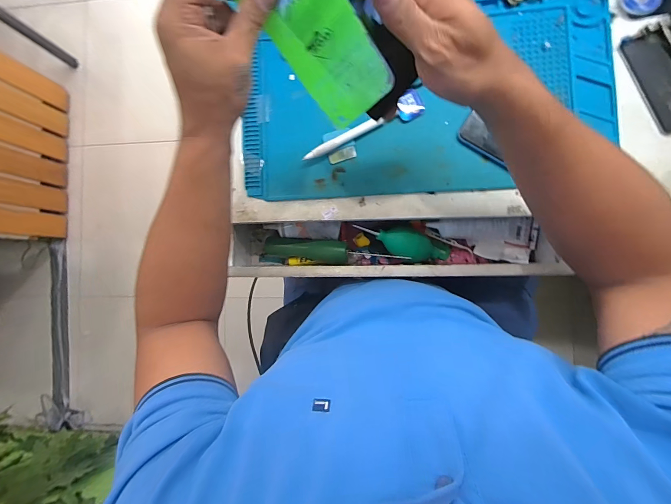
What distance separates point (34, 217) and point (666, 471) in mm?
1723

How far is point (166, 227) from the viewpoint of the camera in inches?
13.53

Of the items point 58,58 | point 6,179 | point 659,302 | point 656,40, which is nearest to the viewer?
point 659,302

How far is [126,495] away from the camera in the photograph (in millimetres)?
229

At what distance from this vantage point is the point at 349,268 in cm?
46.0

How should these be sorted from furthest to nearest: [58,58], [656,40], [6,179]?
1. [58,58]
2. [6,179]
3. [656,40]

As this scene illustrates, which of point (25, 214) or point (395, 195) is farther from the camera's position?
point (25, 214)

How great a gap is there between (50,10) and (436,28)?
1819 millimetres

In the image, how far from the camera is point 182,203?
34.0 centimetres

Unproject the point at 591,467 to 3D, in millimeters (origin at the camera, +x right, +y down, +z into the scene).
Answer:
(150, 126, 191)

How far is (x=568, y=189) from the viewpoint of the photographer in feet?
0.966

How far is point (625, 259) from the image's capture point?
0.304 metres

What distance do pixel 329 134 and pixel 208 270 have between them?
23.8cm

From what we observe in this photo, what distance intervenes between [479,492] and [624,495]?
0.077 m

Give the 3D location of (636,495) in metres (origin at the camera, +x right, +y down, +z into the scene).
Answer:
(0.164, 0.133, 0.179)

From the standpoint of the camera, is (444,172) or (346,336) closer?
(346,336)

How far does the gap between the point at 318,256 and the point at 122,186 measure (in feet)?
4.465

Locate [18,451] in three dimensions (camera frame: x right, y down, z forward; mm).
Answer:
(-1067, 670, 1097)

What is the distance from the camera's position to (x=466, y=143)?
1.375 ft

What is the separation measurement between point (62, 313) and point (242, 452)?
61.69 inches

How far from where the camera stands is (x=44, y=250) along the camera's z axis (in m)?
1.359

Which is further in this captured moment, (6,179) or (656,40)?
(6,179)

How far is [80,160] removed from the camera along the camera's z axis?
133.8 centimetres
